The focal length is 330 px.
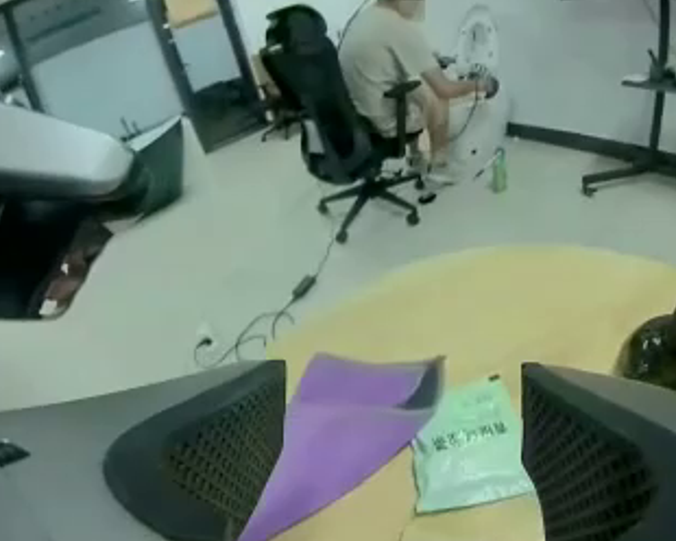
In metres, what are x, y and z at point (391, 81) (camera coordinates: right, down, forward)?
(0.328, -1.236, 1.903)

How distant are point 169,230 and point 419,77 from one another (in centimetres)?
294.4

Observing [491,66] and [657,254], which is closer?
[657,254]

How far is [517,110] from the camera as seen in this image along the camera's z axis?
3.061 meters

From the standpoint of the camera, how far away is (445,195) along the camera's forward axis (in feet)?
8.729

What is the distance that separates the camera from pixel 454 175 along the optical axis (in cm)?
279.0

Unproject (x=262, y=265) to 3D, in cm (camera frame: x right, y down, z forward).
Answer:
(-56.3, -3.4, 249.2)

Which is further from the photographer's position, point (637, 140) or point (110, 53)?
point (110, 53)

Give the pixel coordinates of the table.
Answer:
[581,302]

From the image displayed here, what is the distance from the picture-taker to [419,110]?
2.092m

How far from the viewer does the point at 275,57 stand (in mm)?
1739

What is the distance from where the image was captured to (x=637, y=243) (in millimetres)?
1627

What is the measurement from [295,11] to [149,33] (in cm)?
490.4

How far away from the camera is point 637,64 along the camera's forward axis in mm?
1730

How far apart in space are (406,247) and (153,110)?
5.334m

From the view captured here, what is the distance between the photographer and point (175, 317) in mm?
2277

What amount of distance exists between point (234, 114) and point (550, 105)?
5.392 metres

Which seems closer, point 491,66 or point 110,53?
point 491,66
